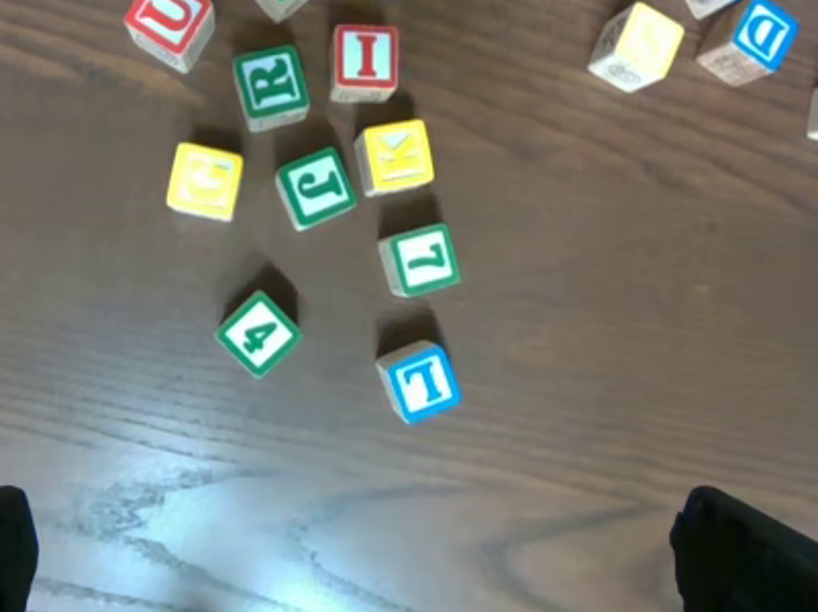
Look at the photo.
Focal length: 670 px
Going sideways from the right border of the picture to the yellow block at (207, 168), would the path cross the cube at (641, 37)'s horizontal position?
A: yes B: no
A
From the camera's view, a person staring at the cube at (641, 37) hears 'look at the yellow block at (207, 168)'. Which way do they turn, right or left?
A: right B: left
B
